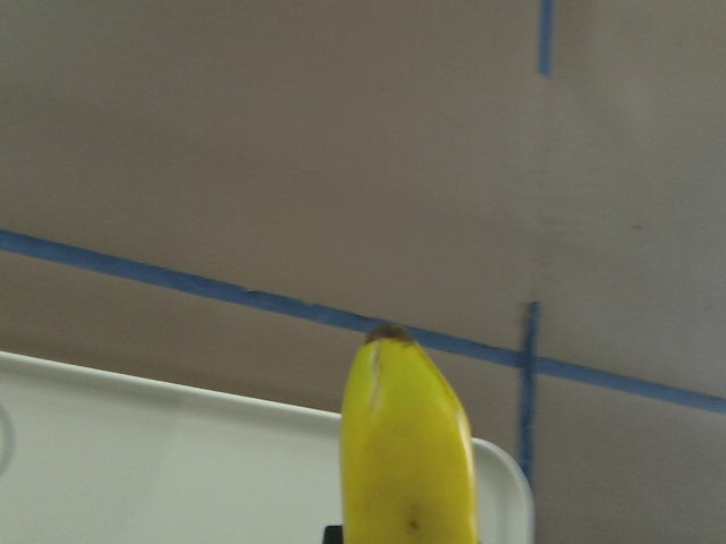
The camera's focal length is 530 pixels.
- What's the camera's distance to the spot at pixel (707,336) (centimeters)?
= 37.9
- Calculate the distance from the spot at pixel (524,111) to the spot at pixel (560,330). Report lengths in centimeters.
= 15.6
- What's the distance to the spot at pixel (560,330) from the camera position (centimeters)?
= 34.3
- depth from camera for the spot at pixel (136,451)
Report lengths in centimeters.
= 25.2
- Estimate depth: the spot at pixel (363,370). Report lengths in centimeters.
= 12.4
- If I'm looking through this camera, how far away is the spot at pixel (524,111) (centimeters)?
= 37.5
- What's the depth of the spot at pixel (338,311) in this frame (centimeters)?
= 30.0
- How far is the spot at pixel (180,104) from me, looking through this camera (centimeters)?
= 30.0
